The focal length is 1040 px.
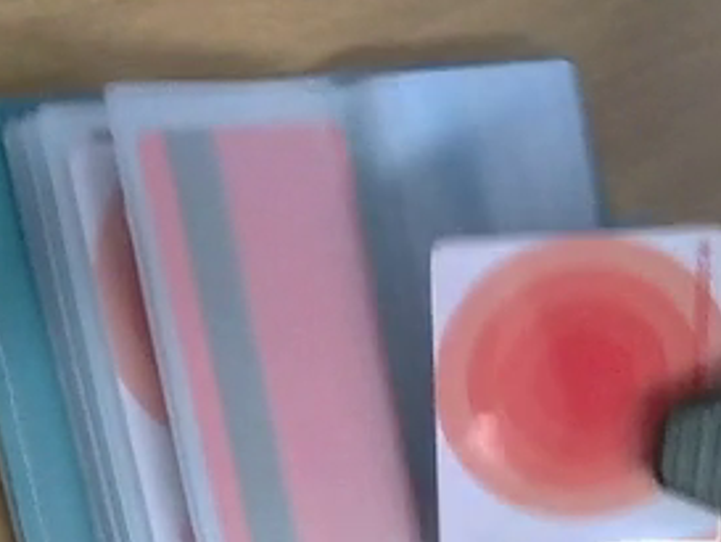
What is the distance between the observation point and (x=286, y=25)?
0.208 m

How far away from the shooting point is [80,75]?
179 millimetres

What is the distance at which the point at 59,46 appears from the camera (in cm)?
17.8

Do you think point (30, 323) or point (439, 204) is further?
point (439, 204)

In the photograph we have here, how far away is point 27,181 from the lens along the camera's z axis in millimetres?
160

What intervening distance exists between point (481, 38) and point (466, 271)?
85 mm

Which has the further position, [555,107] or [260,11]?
[555,107]

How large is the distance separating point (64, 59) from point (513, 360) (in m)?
0.092

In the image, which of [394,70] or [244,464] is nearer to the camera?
[244,464]

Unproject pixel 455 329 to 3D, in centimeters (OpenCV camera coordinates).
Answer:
(1.6, 1.0, 17.6)

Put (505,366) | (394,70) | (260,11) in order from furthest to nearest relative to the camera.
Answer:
(394,70), (260,11), (505,366)

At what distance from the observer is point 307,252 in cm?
18.6

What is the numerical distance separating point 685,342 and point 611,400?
0.67 inches

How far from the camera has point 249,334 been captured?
173 millimetres

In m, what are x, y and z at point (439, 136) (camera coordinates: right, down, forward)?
(0.016, -0.027, 0.215)

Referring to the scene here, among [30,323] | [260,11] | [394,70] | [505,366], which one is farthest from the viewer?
[394,70]

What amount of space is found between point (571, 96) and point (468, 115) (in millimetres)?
34

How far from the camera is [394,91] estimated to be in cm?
20.9

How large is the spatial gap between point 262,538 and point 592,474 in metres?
0.062

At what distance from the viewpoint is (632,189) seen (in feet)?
0.897

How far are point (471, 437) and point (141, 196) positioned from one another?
2.71 inches

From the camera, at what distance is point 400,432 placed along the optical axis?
196 mm

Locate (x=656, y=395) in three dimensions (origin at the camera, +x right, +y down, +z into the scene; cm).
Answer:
(5.4, 2.3, 18.8)
